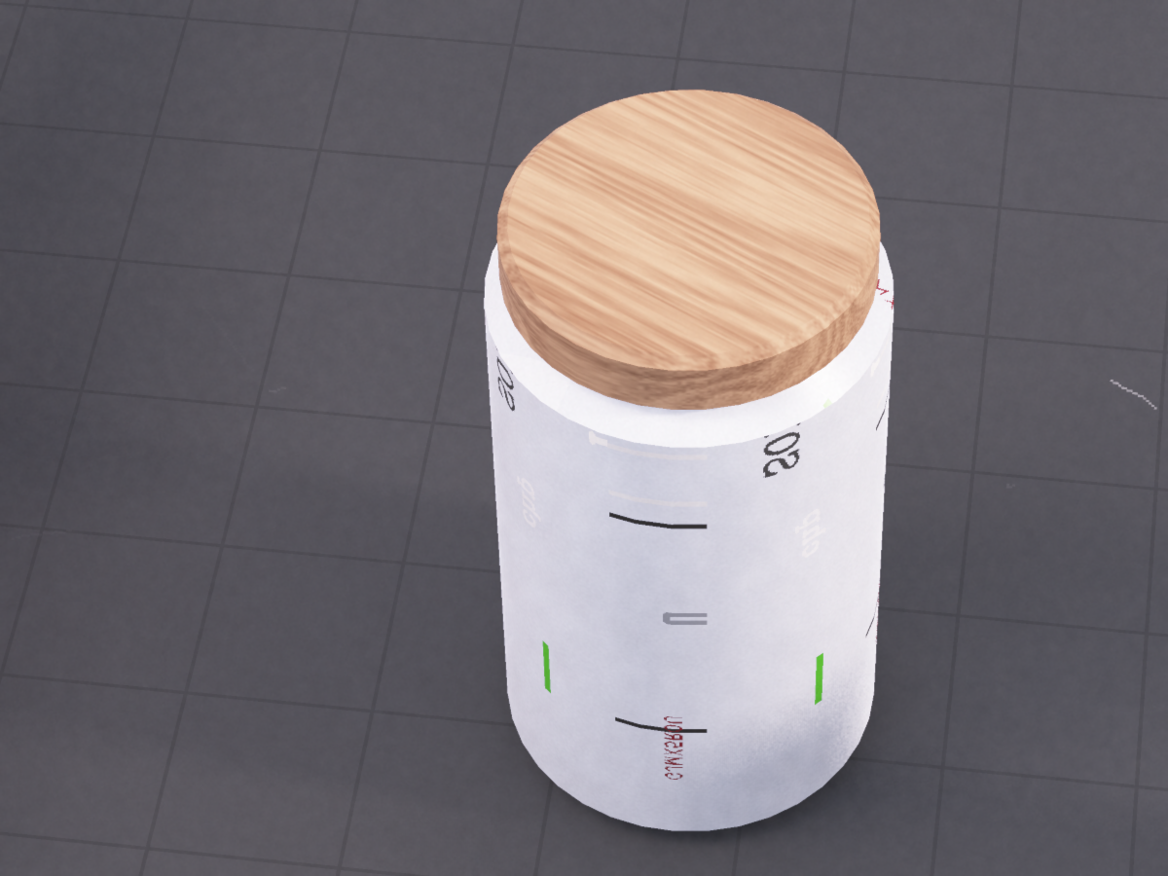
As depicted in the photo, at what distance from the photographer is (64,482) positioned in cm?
94.0

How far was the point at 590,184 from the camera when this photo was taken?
78.9cm

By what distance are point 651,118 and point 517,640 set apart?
0.394ft

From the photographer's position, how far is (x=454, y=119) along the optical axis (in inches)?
39.82

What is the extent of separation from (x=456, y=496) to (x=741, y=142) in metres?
0.167

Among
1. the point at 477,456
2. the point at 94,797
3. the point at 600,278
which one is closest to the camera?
the point at 600,278

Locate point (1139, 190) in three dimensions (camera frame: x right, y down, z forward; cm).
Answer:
(13.2, -5.9, 99.1)

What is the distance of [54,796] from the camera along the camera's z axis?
0.885m

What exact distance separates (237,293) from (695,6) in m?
0.143

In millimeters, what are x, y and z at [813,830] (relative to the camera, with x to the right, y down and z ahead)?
(48, 82, 875)

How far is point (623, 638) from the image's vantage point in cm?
82.2

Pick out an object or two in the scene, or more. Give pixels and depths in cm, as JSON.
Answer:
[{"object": "jar", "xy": [689, 455], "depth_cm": 77.5}]

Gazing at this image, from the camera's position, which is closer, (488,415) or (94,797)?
(94,797)

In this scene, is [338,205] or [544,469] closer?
[544,469]

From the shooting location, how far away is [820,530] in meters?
0.806

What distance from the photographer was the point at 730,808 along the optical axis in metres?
0.863

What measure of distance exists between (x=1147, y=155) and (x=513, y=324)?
26.1 centimetres

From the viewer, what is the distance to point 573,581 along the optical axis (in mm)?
816
